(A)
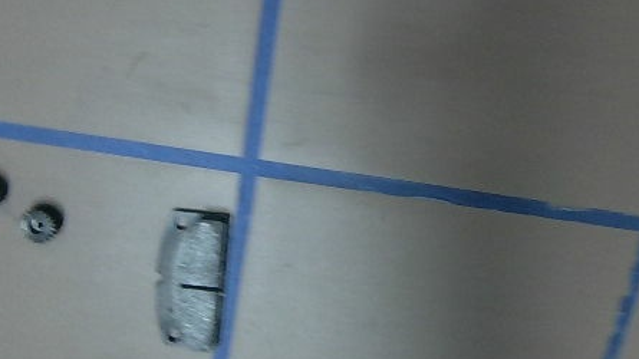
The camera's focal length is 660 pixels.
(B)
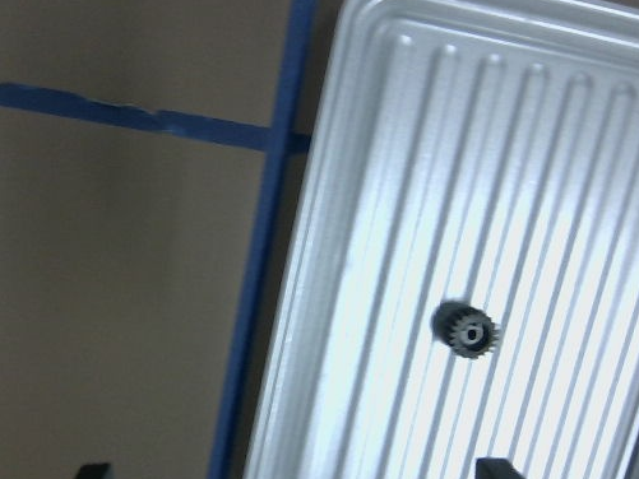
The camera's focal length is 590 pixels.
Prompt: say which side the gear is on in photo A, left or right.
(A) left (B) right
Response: A

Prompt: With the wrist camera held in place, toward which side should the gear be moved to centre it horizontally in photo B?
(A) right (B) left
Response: B

